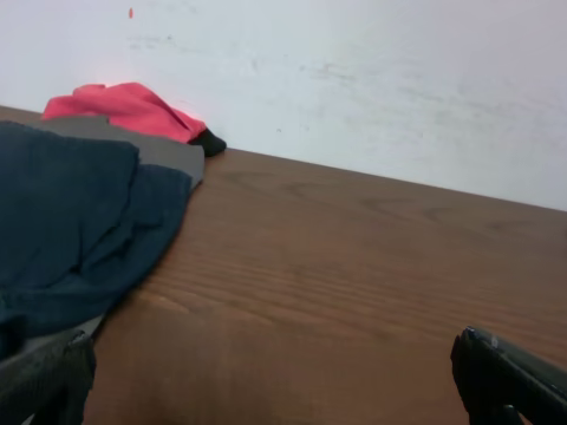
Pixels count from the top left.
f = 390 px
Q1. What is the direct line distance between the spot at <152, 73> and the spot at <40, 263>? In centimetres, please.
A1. approx. 36.7 centimetres

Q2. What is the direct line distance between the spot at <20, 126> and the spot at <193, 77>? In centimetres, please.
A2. approx. 23.1 centimetres

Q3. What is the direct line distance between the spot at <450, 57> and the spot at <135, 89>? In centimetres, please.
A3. approx. 44.9 centimetres

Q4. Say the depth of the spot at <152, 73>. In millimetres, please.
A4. approx. 547 millimetres

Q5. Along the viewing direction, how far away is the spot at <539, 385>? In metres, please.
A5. approx. 0.067 metres

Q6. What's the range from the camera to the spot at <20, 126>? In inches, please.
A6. approx. 17.1 inches

